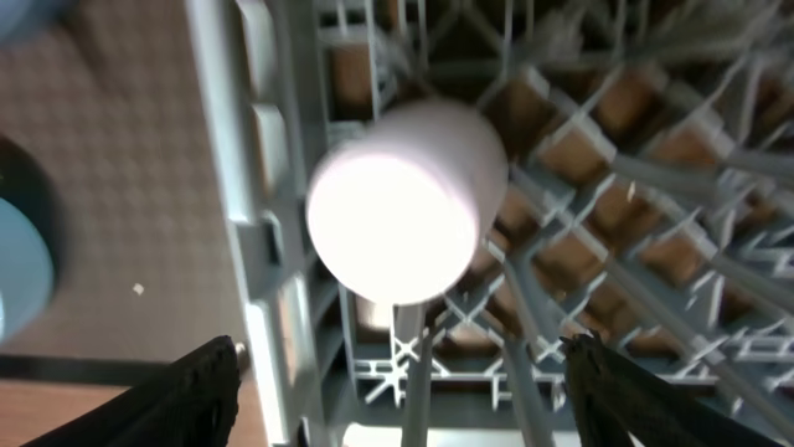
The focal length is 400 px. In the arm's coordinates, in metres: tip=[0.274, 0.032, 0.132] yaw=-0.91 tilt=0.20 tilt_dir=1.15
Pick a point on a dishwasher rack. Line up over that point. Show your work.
Dishwasher rack: at (338, 379)
Spot straight below the gripper: (404, 299)
Gap right in the image ~ -0.047 m
Gap up in the image ~ -0.099 m
Image right, in the arm's axes = (cos(yaw), sin(yaw)) = (cos(-0.91), sin(-0.91)) = (0.614, -0.790)
Image up, in the arm's axes = (-sin(yaw), cos(yaw)) = (0.790, 0.614)
Move = gap right * image right + gap up * image up = -0.047 * (0.614, -0.790) + (-0.099) * (0.790, 0.614) = (-0.107, -0.024) m
Target = tip + move = (0.274, 0.032) + (-0.107, -0.024) = (0.167, 0.008) m
Distance to move = sqrt((-0.107)**2 + (-0.024)**2) = 0.110 m
Lined up already (within 0.02 m)? 0.110 >= 0.02, so no
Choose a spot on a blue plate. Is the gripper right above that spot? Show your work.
Blue plate: at (26, 260)
Spot straight below the gripper: (404, 299)
Gap right in the image ~ -0.241 m
Gap up in the image ~ -0.028 m, ignoring height (the point only appears above the landing spot because of the viewpoint)
Image right, in the arm's axes = (cos(yaw), sin(yaw)) = (cos(-0.91), sin(-0.91)) = (0.614, -0.790)
Image up, in the arm's axes = (-sin(yaw), cos(yaw)) = (0.790, 0.614)
Move = gap right * image right + gap up * image up = -0.241 * (0.614, -0.790) + (-0.028) * (0.790, 0.614) = (-0.170, 0.173) m
Target = tip + move = (0.274, 0.032) + (-0.170, 0.173) = (0.104, 0.205) m
Distance to move = sqrt((-0.170)**2 + 0.173**2) = 0.243 m
Lined up (within 0.02 m)? 0.243 >= 0.02, so no
